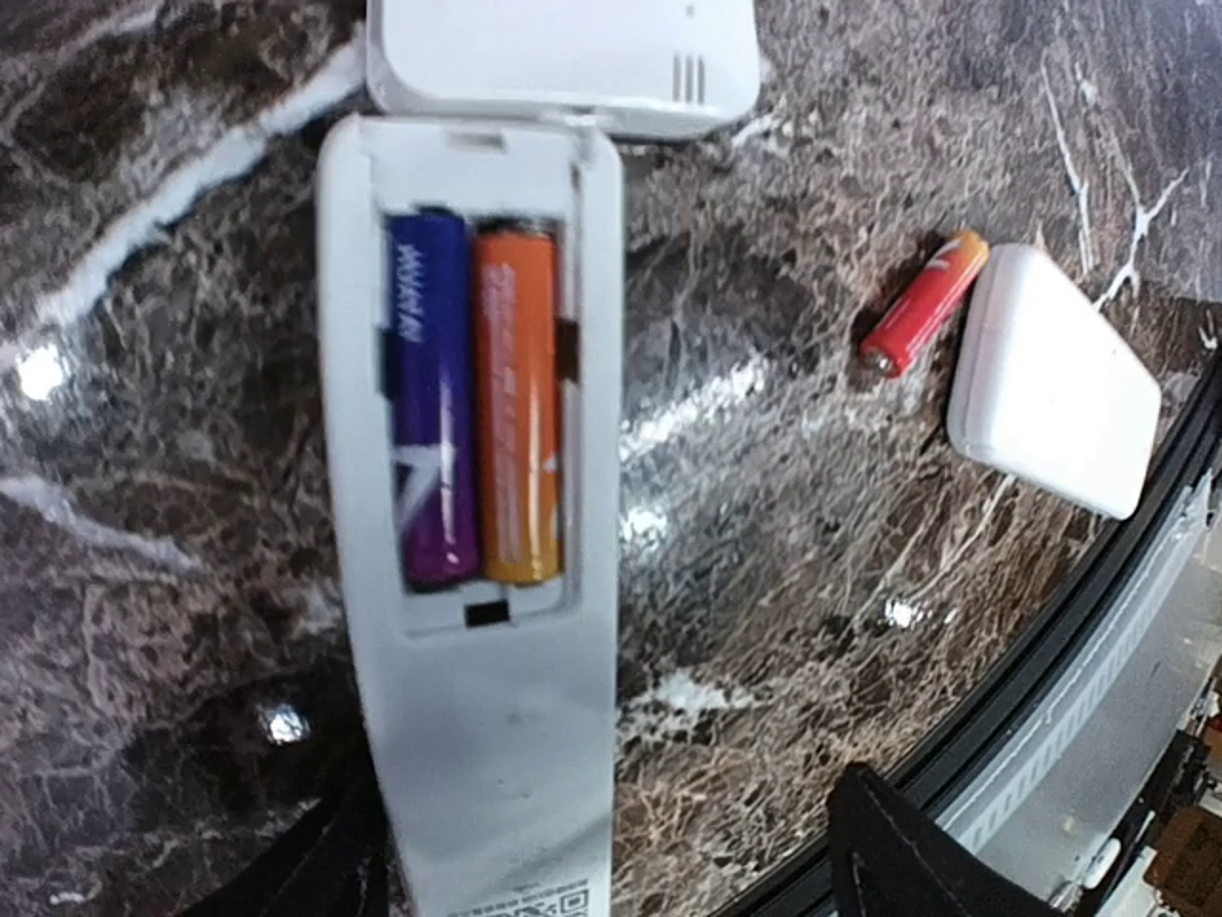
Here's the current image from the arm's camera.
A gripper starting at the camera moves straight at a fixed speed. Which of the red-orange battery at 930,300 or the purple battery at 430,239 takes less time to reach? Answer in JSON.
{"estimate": "the purple battery"}

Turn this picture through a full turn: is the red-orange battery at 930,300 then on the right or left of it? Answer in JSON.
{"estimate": "right"}

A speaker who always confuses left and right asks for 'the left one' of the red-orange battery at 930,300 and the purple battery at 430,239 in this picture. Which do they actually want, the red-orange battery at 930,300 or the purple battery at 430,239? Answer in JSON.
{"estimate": "the red-orange battery"}

